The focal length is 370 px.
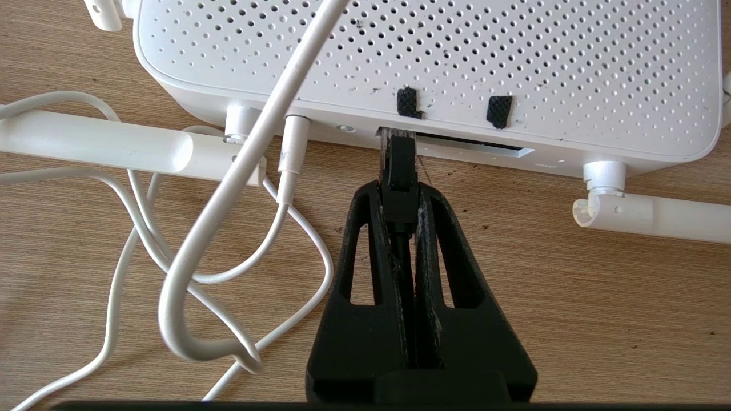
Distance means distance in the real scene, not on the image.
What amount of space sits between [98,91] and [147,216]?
0.06 m

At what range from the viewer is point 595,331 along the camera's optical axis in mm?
153

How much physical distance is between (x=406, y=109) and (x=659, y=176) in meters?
0.13

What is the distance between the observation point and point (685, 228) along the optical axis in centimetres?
13.8

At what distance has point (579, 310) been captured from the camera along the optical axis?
153mm

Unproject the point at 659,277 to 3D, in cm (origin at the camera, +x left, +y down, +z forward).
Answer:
(-12.7, 2.8, 15.8)

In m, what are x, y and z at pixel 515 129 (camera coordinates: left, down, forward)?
(-0.050, -0.027, 0.123)

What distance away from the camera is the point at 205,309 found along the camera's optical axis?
0.14m

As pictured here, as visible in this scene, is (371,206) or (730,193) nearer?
(371,206)

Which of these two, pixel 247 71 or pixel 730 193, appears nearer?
pixel 247 71

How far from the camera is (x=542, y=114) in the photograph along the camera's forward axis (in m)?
0.12

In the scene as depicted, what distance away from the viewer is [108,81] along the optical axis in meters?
0.15

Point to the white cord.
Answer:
[246, 172]

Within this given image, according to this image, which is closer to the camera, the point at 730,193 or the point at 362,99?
the point at 362,99

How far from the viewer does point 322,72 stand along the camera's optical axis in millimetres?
120

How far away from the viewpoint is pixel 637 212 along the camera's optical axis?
0.440ft

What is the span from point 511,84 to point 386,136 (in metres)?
0.04

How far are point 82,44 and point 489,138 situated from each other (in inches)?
6.40
